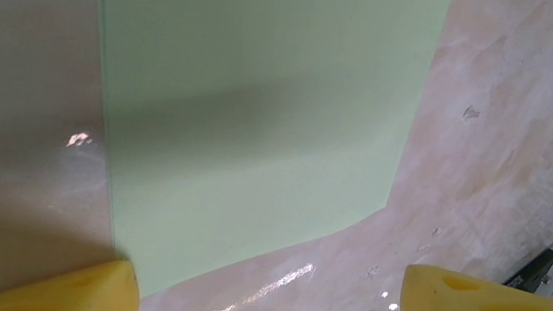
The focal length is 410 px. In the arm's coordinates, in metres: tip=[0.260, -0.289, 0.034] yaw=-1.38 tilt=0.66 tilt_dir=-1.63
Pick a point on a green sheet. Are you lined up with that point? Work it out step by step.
Green sheet: at (272, 13)
Where the gripper would land, going straight down: (227, 232)
Error right in the picture ≈ 0.015 m
Error up in the picture ≈ 0.054 m
Picture right, in the arm's axes = (cos(yaw), sin(yaw)) = (cos(-1.38), sin(-1.38)) = (0.190, -0.982)
Picture up, in the arm's axes = (-sin(yaw), cos(yaw)) = (0.982, 0.190)
Move = error right × picture right + error up × picture up = 0.015 × (0.190, -0.982) + 0.054 × (0.982, 0.190) = (0.056, -0.004) m
Goal = tip + move = (0.260, -0.289) + (0.056, -0.004) = (0.316, -0.293) m
Distance to move = √(0.056² + (-0.004)²) = 0.056 m
Lined up (within 0.02 m)? 0.056 ≥ 0.02, so no
